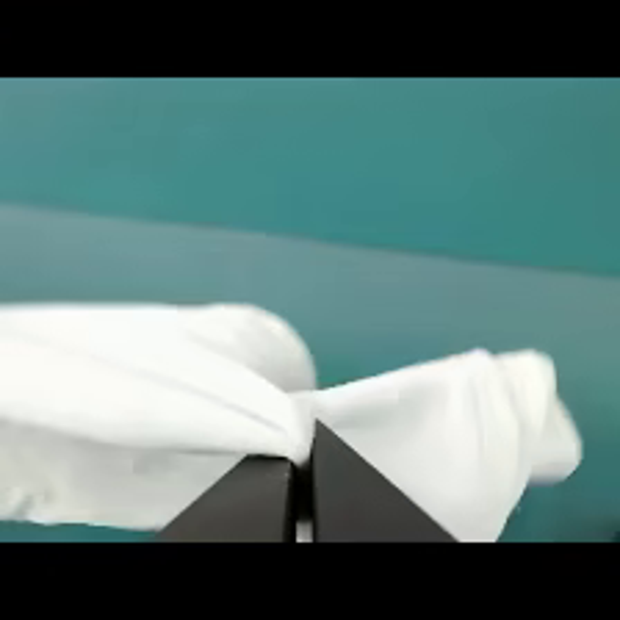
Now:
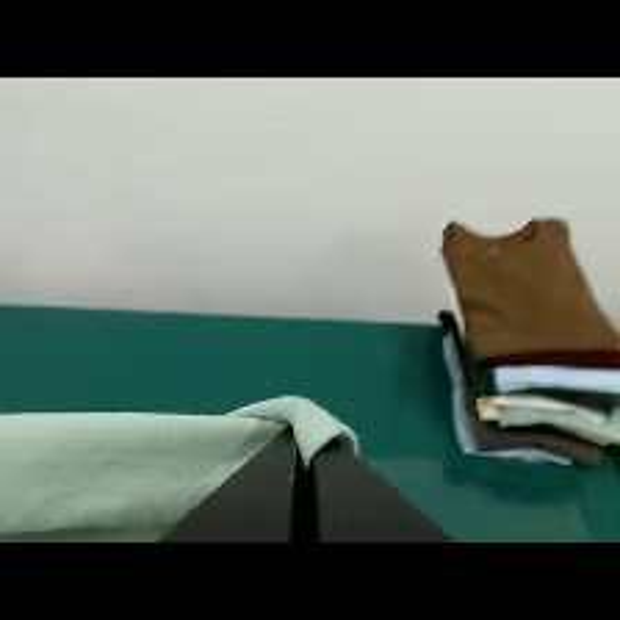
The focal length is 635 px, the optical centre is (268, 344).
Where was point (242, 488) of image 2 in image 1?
on the gripper
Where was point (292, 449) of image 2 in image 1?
on the gripper
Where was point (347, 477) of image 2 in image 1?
on the gripper
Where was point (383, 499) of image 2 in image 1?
on the gripper
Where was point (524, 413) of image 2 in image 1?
out of view
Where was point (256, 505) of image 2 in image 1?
on the gripper
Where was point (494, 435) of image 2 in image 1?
out of view
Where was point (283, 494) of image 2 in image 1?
on the gripper
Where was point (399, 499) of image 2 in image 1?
on the gripper
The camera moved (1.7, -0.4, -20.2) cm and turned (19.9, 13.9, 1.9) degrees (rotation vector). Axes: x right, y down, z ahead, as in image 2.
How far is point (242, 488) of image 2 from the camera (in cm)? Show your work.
Same point in image 1: it moves with the camera, so can't triangulate
Depth by eye ≈ 12.3 cm
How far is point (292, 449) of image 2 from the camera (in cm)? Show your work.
Same point in image 1: it moves with the camera, so can't triangulate
Depth by eye ≈ 14.7 cm
